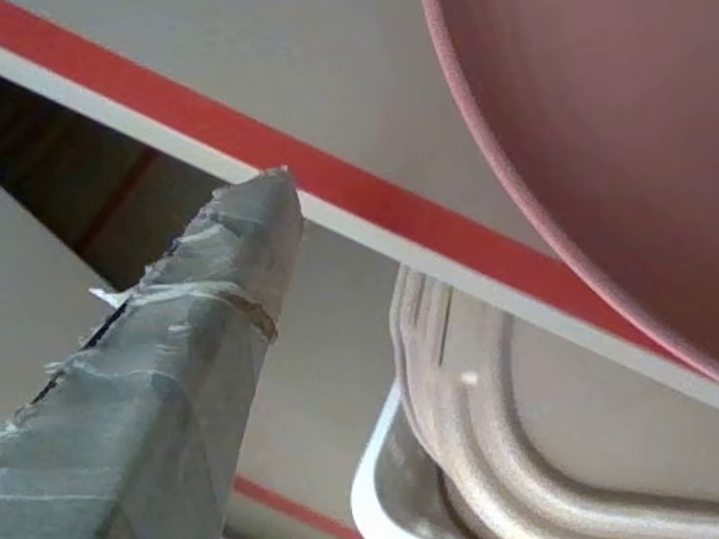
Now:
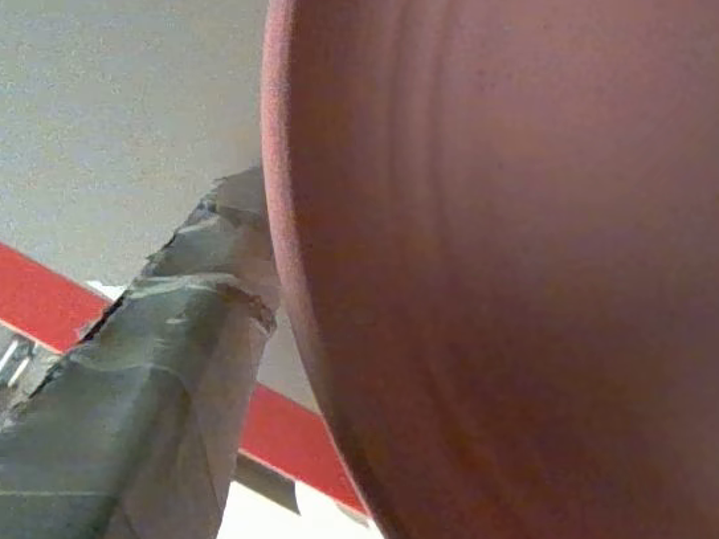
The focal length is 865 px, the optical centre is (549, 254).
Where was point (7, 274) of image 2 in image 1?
[219, 114]
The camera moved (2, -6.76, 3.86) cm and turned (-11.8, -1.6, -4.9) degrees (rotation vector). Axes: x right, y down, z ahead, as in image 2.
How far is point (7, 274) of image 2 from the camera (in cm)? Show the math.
In image 1: (219, 114)
Lens distortion: too large to triangulate
Depth by eye ≈ 11.7 cm
